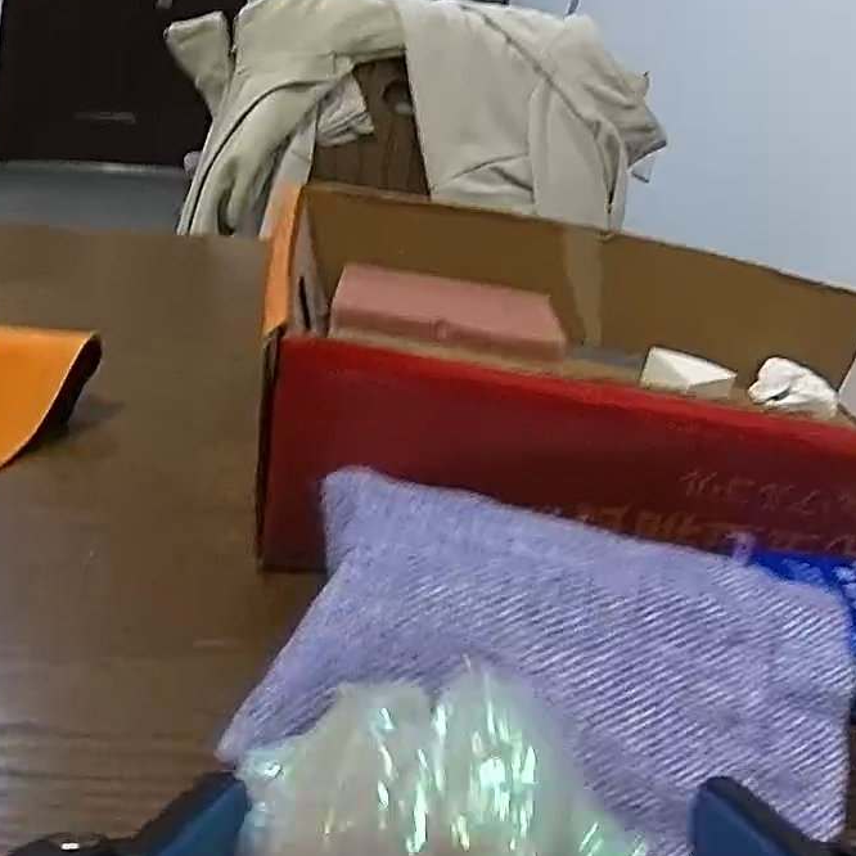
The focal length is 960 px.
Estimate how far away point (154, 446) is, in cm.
32.0
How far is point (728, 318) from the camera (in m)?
0.49
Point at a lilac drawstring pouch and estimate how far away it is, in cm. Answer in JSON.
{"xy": [557, 652], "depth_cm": 20.8}
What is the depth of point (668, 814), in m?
0.20
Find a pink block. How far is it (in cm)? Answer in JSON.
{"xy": [449, 311], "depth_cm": 40.8}
